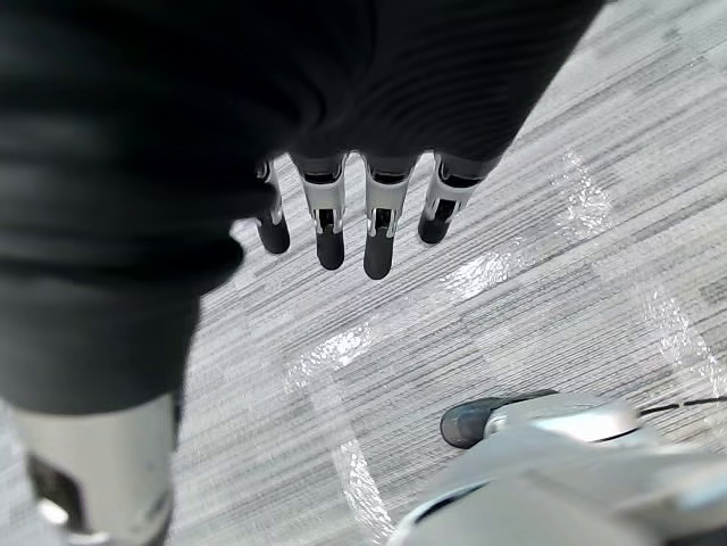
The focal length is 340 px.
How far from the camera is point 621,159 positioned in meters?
0.531

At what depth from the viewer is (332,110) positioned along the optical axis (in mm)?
52

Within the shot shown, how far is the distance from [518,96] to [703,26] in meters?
0.820

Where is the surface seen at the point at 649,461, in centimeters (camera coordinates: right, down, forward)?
(12.5, 7.3, 14.5)

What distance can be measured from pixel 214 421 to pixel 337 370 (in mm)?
276

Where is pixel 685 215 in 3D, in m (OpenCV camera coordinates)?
(0.481, -0.106, 0.495)

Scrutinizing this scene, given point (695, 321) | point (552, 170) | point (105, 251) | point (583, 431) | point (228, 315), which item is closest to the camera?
point (105, 251)

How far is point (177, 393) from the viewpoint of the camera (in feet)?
0.202

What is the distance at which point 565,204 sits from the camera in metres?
0.542

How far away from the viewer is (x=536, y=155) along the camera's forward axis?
22.45 inches

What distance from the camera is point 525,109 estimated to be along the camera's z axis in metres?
0.066

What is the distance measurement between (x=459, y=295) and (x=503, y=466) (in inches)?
15.75

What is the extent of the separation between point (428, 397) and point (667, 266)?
0.392m

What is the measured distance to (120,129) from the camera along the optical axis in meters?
0.037

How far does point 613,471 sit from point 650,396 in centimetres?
45.3

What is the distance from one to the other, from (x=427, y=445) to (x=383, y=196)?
0.504 m

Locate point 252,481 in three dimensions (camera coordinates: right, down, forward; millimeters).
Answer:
(-183, 346, 617)

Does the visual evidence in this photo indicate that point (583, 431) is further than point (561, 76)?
No

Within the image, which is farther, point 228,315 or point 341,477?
point 228,315

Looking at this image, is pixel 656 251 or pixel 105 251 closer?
pixel 105 251

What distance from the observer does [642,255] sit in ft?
1.639

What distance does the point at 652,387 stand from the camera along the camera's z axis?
47.5 cm

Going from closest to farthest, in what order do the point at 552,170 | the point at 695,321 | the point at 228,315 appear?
the point at 695,321
the point at 552,170
the point at 228,315
